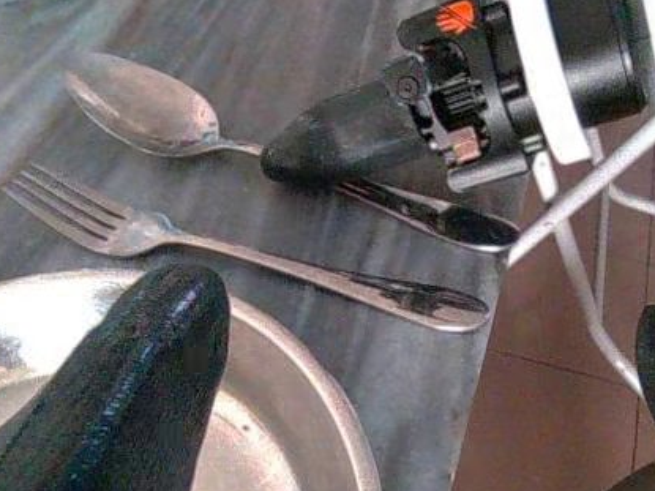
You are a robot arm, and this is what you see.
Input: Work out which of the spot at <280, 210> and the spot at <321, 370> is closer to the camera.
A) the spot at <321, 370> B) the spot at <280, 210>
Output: A
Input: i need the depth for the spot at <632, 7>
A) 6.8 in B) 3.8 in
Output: A
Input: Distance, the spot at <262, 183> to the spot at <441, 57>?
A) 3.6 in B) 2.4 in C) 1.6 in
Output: A
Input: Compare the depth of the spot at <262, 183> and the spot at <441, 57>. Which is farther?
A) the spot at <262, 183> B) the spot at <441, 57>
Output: A
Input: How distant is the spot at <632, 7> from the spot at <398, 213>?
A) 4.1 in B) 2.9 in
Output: A
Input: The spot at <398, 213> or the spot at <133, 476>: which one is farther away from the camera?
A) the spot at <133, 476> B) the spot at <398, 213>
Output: B
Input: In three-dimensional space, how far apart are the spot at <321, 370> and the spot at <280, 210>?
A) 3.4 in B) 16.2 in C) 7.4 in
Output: A
